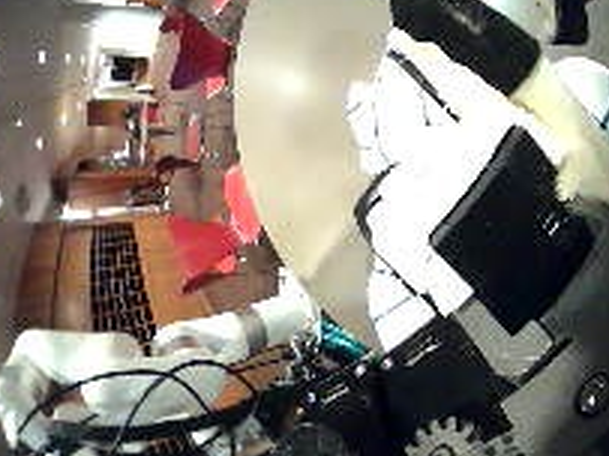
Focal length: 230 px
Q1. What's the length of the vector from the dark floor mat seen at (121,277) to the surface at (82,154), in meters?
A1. Approximately 3.73m.

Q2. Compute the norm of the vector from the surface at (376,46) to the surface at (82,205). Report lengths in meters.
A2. I get 5.71m.

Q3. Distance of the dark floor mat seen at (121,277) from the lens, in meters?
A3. Its depth is about 2.80m.

